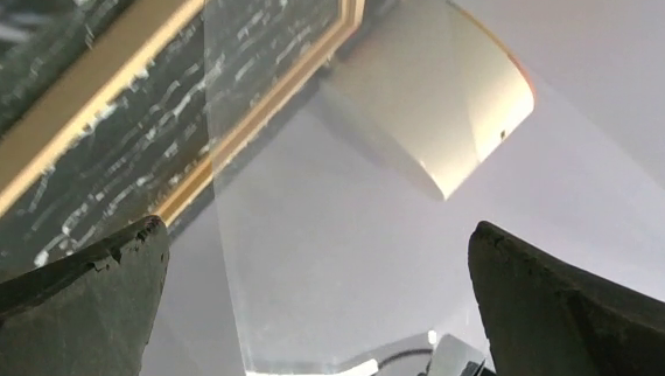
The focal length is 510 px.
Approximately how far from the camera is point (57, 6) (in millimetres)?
211

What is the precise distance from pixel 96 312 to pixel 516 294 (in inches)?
3.51

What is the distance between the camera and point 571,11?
0.684 meters

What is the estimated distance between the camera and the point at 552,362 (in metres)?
0.096

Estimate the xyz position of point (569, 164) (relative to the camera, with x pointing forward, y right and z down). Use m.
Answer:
(0.869, 0.408, -0.042)

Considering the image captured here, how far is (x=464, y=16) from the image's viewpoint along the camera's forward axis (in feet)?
1.956

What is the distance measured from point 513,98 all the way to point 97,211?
47.6 cm

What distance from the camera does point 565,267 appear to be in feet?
0.341

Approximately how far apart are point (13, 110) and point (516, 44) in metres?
0.795

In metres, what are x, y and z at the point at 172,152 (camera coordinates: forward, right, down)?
(0.476, -0.153, -0.034)

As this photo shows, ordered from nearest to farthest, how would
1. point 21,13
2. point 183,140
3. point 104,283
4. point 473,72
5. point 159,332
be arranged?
point 104,283 < point 21,13 < point 183,140 < point 473,72 < point 159,332

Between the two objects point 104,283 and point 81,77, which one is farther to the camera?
point 81,77

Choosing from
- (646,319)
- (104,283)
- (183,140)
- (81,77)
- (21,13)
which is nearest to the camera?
(646,319)

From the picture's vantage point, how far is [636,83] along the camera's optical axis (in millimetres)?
714

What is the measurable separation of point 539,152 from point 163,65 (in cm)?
71.5

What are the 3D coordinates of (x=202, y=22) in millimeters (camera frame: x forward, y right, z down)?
(328, -86, -110)

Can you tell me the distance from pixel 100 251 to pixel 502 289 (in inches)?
3.65

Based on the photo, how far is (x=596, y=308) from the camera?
0.082 metres

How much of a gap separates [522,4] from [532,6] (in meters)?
0.018

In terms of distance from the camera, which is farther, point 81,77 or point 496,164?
point 496,164

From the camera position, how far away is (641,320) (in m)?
0.075

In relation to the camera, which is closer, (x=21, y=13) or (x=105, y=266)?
(x=105, y=266)

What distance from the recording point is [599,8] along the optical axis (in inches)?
25.36
